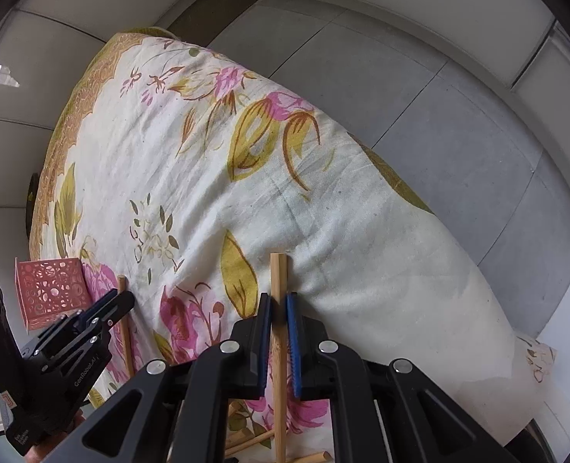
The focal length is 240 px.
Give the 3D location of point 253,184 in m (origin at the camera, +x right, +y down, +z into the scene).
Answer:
(-0.017, -0.027, 0.132)

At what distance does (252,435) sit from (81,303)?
0.248 meters

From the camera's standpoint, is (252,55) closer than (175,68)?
No

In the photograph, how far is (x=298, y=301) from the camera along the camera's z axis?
4.77 inches

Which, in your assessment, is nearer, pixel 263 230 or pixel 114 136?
pixel 263 230

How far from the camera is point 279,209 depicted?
0.414ft

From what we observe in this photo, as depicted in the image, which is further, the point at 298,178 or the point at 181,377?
the point at 298,178

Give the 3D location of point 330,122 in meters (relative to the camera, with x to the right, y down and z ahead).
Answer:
(0.026, -0.061, 0.122)

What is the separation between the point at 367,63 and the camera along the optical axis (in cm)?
40.4

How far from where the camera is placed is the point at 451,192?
35.6cm

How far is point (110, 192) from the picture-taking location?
0.194m

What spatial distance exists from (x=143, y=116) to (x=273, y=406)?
10.28 inches

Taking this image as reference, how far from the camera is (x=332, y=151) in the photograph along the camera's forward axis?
117 millimetres

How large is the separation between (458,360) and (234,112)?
199 millimetres

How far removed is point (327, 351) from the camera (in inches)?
2.81

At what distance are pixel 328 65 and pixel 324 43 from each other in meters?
0.081

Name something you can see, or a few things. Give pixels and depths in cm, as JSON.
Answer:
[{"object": "squared chopstick", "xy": [278, 277], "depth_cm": 12.0}]

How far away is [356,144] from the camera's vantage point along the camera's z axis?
11.7cm
